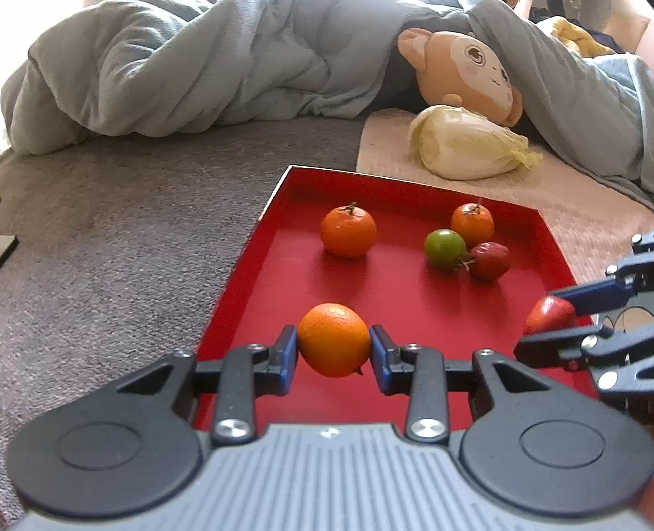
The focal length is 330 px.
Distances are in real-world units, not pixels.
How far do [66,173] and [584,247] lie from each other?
0.664 metres

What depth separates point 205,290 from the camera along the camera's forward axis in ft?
0.731

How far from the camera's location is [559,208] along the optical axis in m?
0.328

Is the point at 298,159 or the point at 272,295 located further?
the point at 298,159

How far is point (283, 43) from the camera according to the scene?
0.423m

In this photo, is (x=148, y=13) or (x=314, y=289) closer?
(x=314, y=289)

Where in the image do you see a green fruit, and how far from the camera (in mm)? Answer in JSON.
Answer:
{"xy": [445, 248], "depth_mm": 232}

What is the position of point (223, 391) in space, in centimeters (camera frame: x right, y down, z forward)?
(-2.5, 3.1, 7.5)

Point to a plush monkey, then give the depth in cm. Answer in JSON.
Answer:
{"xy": [465, 73], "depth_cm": 37.7}

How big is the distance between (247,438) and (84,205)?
36.8 cm

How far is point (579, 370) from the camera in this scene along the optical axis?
0.108 metres

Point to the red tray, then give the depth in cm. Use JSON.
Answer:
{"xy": [237, 299], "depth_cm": 19.4}

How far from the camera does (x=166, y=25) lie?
1.051 ft

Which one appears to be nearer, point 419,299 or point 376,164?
point 419,299

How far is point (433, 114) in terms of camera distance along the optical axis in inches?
12.87

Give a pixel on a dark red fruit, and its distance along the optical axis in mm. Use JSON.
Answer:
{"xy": [490, 261], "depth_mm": 225}

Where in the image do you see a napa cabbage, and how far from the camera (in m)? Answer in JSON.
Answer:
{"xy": [465, 149], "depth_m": 0.327}

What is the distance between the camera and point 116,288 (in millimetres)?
217

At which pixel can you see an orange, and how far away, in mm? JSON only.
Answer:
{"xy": [334, 340], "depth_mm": 138}

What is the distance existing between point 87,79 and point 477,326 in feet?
1.746

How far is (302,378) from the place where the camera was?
0.179 meters

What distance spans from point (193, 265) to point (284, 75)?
0.333 meters

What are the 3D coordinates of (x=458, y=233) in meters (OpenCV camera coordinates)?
(0.099, -0.023, 0.239)
